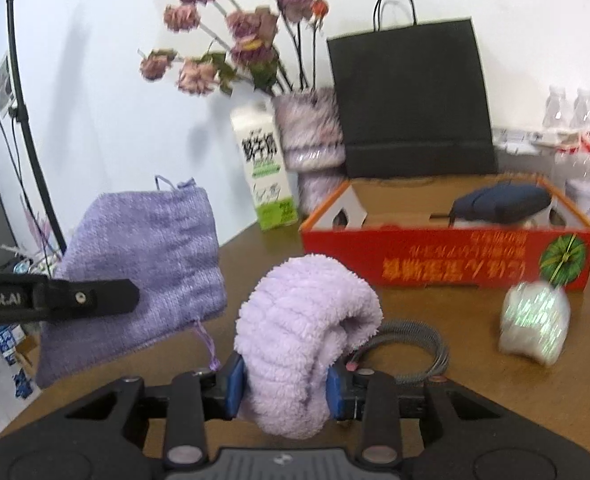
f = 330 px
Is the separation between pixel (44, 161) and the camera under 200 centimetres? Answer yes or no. Yes.
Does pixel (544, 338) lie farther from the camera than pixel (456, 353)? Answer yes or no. No.
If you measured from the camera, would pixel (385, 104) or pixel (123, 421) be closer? Pixel (123, 421).
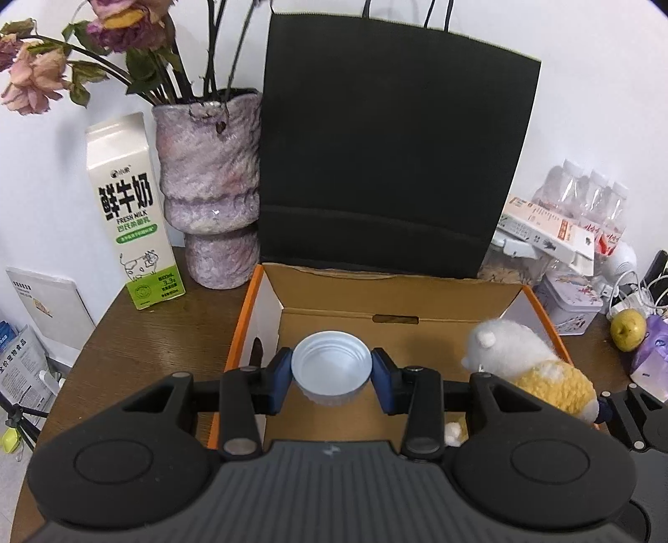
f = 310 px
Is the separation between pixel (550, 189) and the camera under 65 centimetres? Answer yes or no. Yes.
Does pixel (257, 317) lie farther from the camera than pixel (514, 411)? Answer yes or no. Yes.
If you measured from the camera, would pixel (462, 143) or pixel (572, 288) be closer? Pixel (462, 143).
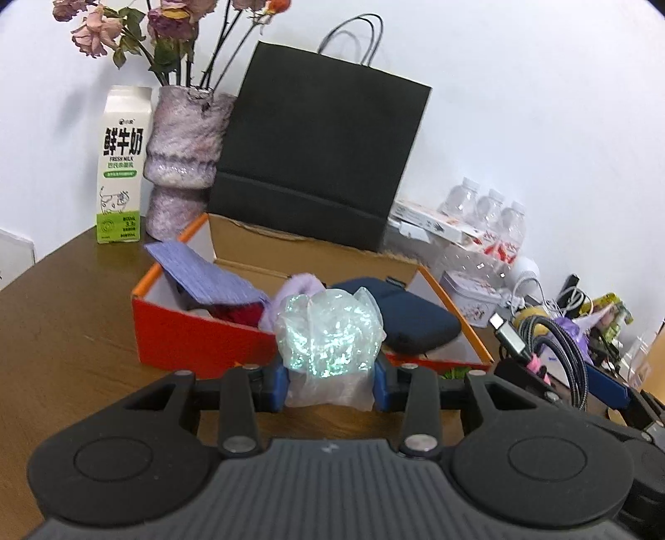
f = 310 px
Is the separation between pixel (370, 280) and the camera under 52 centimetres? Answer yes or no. Yes.
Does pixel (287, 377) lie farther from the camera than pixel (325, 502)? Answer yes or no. Yes.
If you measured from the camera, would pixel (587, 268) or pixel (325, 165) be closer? Pixel (325, 165).
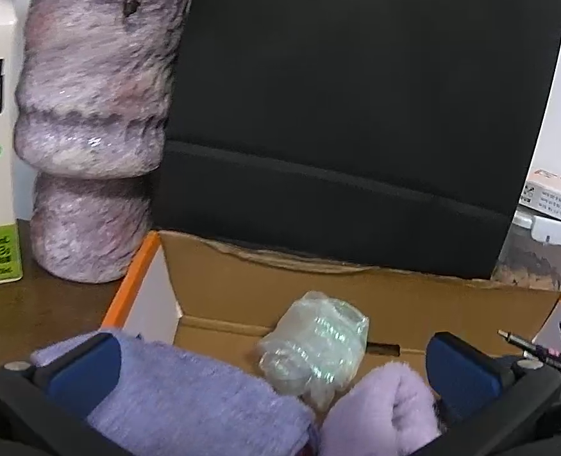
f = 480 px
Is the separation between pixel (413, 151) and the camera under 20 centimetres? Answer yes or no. No.
